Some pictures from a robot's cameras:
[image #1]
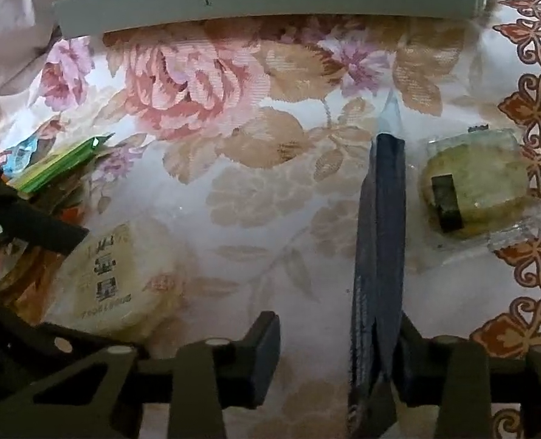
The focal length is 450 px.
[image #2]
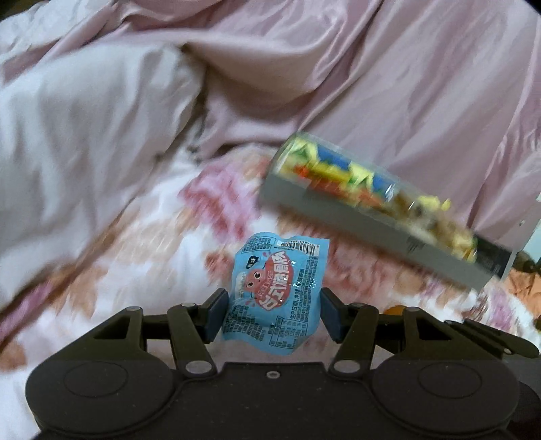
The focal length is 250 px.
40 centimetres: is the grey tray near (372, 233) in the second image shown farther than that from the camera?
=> No.
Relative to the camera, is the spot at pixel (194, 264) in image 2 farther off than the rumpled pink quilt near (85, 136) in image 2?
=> Yes.
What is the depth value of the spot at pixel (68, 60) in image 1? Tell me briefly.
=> Close to 40.5 centimetres.
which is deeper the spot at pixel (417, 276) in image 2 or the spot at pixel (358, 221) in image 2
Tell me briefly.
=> The spot at pixel (417, 276) in image 2.
